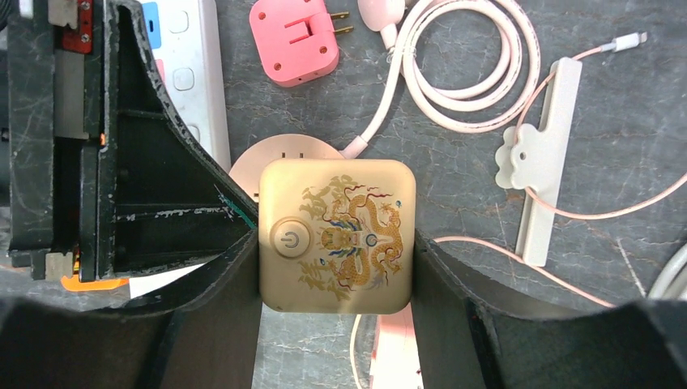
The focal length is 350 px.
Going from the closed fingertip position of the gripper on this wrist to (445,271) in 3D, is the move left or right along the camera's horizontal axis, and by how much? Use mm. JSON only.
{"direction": "right", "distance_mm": 31}

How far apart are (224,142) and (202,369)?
8.37 inches

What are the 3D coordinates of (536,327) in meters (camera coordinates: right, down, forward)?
(0.029, 0.019, 0.051)

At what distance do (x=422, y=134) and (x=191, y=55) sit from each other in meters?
0.178

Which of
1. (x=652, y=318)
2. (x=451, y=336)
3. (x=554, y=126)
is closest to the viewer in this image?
(x=652, y=318)

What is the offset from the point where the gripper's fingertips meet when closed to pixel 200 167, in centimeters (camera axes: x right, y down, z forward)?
(-6.0, -2.9, 0.3)

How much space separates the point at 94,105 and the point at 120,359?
0.333 ft

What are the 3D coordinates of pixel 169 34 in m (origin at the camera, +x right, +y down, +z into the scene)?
(-0.124, -0.116, 0.251)

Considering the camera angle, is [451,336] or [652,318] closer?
[652,318]

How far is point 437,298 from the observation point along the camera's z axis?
100 millimetres

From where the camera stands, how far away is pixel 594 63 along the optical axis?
25.1 centimetres

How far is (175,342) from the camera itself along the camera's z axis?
0.061 meters

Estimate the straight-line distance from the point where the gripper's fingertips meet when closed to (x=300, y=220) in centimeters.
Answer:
3.1

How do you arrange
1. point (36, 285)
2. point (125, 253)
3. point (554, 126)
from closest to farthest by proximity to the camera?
point (125, 253), point (554, 126), point (36, 285)

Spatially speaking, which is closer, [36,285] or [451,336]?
[451,336]

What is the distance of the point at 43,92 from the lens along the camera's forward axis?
0.106 meters

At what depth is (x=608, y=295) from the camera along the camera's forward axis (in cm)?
25.3

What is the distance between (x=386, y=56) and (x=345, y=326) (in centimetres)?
21.0

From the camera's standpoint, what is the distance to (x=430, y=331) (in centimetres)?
10.8

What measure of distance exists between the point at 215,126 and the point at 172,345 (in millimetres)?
216

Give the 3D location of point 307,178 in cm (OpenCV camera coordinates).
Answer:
(-1.2, -0.6, 12.3)

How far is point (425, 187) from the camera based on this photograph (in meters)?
0.265

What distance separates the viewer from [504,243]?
0.852 feet

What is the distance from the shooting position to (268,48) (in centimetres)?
25.8

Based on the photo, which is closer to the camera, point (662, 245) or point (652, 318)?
point (652, 318)

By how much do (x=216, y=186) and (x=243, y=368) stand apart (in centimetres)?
8.2

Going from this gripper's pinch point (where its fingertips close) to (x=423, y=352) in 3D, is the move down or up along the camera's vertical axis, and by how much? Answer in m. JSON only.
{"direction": "down", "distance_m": 0.036}
